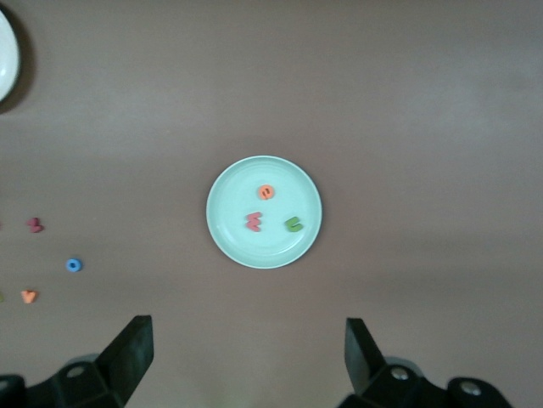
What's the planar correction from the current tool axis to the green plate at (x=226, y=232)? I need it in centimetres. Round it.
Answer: 7 left; 4 down
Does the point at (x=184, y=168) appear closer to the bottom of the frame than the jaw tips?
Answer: no
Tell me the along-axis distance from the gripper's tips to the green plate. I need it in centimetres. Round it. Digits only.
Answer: 43
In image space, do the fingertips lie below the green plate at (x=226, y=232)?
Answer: yes
